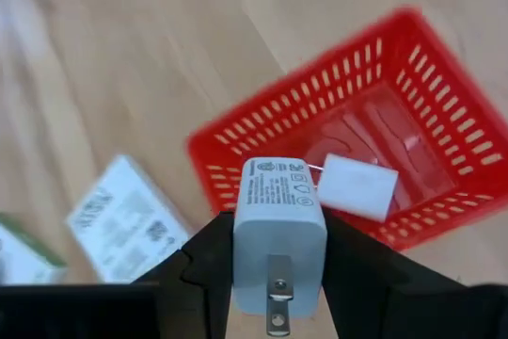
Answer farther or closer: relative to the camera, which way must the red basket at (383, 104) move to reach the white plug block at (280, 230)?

Closer

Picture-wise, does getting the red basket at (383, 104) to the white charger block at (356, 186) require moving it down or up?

Down

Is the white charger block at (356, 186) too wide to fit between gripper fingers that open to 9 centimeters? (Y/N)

N

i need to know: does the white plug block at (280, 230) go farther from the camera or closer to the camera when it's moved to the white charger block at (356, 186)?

Farther

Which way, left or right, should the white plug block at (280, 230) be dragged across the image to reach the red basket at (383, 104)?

Right

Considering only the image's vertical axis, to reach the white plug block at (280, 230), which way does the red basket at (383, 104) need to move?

Down

